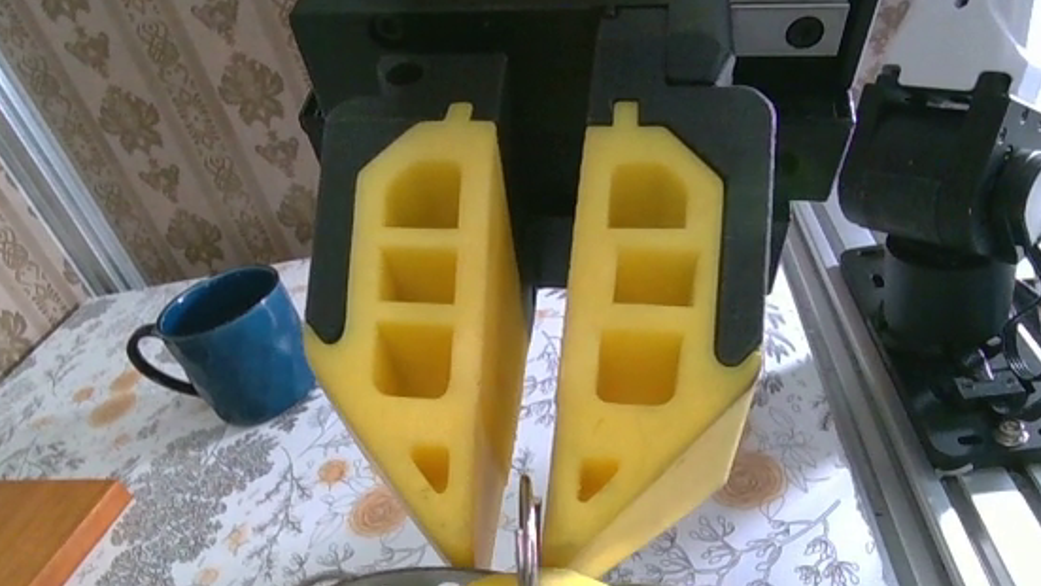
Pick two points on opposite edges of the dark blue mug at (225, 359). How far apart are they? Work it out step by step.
Real size ≈ 11.3 cm
Opposite edges: (189, 287), (257, 422)
Size in the image = sqrt((257 - 189)^2 + (422 - 287)^2) = 151 px
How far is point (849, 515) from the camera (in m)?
0.344
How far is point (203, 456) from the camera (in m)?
0.511
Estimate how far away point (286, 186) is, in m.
0.760
